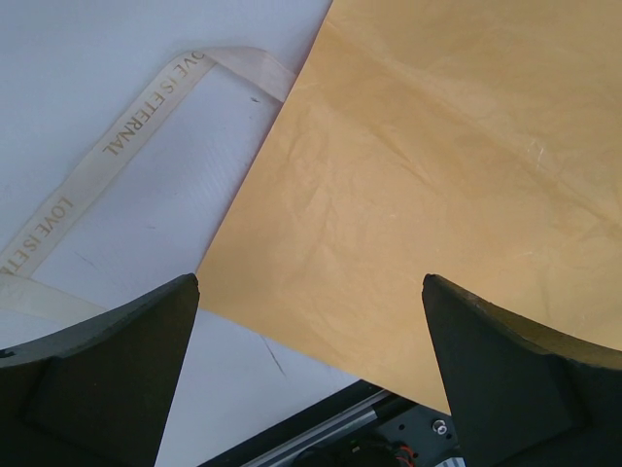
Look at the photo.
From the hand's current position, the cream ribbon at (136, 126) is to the left.
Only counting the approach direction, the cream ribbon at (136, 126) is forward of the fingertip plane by 16.1 cm.
